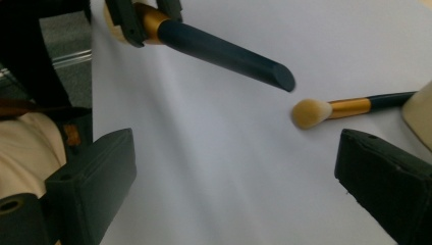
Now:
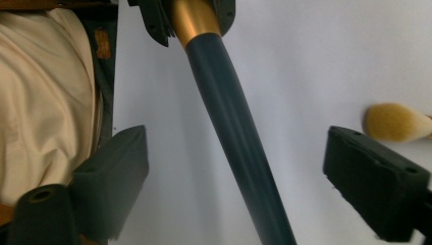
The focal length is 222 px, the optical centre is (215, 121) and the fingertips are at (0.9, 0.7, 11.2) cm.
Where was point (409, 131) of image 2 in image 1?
[318, 116]
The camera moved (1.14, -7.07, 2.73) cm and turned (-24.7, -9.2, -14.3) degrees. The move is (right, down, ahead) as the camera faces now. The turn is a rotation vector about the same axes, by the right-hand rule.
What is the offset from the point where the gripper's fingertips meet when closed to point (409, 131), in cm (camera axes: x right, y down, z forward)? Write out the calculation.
Match in image 1: (318, 116)
Lens distortion: small
Corrected for the turn = (318, 116) rotated by (24.7, 9.2, 14.3) degrees = (388, 46)
Disparity in y = 46 - 131 = -85 px
Pixels from centre = 46 - 121 = -75 px
Depth = (focal length · move down - pixels from centre · move ahead) / disparity = (222 · (-7.07) - (-75) · 2.73) / (-85) = (-1569.54 - (-204.75)) / (-85) = -1364.79 / (-85) = 16.1 cm
Right of the camera = (x - centre x) · depth / focal length = (409 - 215) · 16.1 / 222 = 14.1 cm
Down from the camera = (y - centre y) · depth / focal length = (131 - 121) · 16.1 / 222 = 0.7 cm
From the fingertips = (right, down, depth) - fingertips = (14.1, 0.7, 16.1) - (0.9, 0.7, 11.2) = (13.2, 0.0, 4.9) cm
Between the fingers? no
